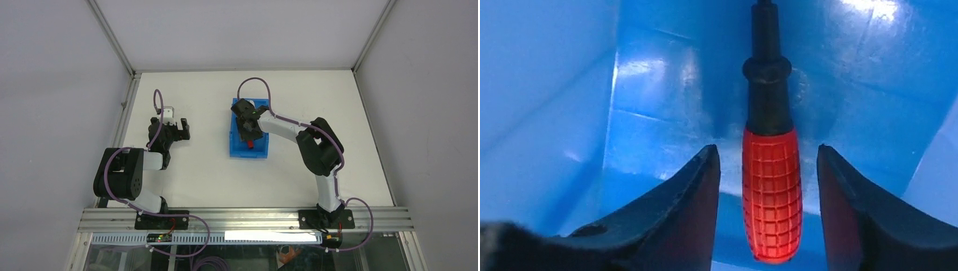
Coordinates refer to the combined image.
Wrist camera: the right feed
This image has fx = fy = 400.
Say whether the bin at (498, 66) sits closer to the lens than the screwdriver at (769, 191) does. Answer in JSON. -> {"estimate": true}
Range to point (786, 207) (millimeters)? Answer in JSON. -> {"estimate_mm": 144}
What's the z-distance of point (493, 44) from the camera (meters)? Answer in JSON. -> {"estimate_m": 0.090}
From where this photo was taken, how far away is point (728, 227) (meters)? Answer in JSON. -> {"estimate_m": 0.178}
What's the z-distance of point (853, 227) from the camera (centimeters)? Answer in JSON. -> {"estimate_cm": 7.7}
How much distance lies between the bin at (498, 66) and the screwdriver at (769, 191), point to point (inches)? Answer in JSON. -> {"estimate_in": 3.5}
